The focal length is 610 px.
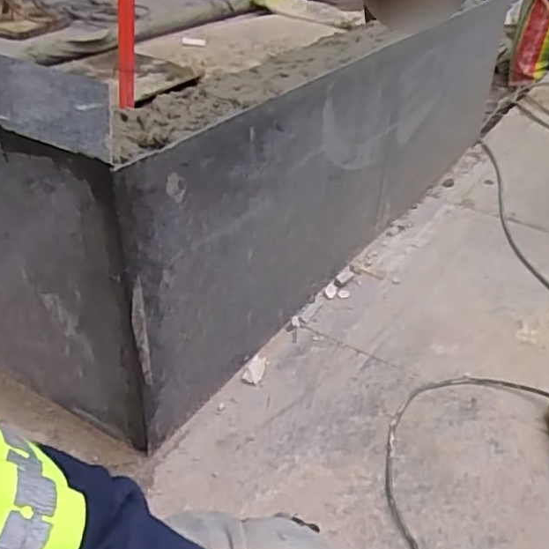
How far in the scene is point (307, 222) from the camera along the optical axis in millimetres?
963

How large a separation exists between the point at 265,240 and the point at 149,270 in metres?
0.23

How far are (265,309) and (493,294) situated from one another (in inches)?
18.62

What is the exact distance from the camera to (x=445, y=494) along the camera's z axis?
2.502 feet

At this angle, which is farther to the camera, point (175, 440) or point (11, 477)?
point (175, 440)

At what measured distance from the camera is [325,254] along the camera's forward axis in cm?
108.5

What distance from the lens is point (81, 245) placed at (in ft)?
2.11

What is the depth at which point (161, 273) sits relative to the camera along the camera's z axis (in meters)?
0.69

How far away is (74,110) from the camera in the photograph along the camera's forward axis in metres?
0.69

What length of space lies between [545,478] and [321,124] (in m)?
0.58

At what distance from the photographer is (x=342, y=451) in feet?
2.68

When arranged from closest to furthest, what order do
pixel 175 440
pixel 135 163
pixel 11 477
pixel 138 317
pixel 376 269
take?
1. pixel 11 477
2. pixel 135 163
3. pixel 138 317
4. pixel 175 440
5. pixel 376 269

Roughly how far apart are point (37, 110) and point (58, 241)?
151 mm

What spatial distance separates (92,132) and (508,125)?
67.61 inches

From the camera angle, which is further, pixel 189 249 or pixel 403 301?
pixel 403 301

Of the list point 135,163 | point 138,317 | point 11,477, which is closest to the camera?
point 11,477

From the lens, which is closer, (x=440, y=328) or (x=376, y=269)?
(x=440, y=328)

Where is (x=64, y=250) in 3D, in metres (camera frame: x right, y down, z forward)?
(-0.225, -0.026, 0.661)

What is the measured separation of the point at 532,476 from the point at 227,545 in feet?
2.02

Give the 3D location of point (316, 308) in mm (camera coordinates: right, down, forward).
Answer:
(75, 61, 1066)

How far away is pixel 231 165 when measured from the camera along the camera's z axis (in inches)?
29.11

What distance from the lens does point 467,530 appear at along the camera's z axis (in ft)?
2.38

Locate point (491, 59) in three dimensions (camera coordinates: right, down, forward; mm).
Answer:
(669, -663, 1852)
